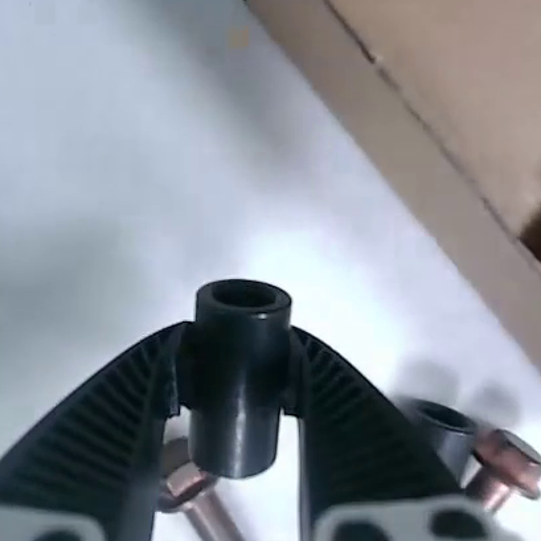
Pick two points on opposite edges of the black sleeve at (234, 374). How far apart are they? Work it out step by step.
Physical size ≈ 4.2 cm
Opposite edges: (230, 478), (238, 280)
Apparent size = √((238 - 230)² + (478 - 280)²) = 198 px
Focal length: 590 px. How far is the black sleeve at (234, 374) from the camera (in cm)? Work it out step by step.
Depth = focal length × physical size / apparent size = 590 × 4.2 / 198 = 12.5 cm
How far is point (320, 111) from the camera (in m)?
0.148
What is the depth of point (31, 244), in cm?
14.7
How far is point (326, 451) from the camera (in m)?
0.093
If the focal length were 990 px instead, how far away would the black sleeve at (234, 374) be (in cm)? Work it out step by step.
Depth = focal length × physical size / apparent size = 990 × 4.2 / 198 = 21.0 cm
